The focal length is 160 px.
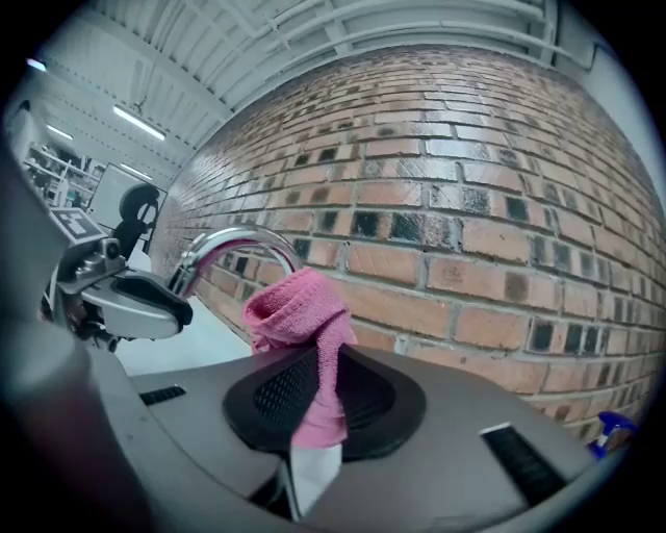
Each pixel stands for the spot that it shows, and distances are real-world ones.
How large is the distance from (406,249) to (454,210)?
100mm

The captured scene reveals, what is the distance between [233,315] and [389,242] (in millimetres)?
393

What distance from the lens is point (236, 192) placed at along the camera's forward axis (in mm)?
489

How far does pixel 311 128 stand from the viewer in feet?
1.313

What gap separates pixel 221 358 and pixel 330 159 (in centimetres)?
52.8

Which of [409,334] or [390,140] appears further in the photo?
[390,140]

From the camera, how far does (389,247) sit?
231 millimetres

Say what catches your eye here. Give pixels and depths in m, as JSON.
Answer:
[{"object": "cloth", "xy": [303, 306], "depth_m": 0.091}, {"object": "faucet", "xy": [223, 244], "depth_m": 0.110}]

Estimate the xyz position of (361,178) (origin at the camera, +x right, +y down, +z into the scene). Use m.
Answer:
(0.062, -0.166, 0.280)

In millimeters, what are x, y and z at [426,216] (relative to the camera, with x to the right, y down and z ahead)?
(150, -75, 216)

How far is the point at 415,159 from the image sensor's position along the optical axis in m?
0.241

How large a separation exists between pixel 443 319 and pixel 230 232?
26.2cm

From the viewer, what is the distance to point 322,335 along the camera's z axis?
0.095m

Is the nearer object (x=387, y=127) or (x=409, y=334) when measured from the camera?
(x=409, y=334)

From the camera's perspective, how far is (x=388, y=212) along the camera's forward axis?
0.243m

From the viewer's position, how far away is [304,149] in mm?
379

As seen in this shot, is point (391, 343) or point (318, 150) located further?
point (318, 150)

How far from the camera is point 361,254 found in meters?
0.248
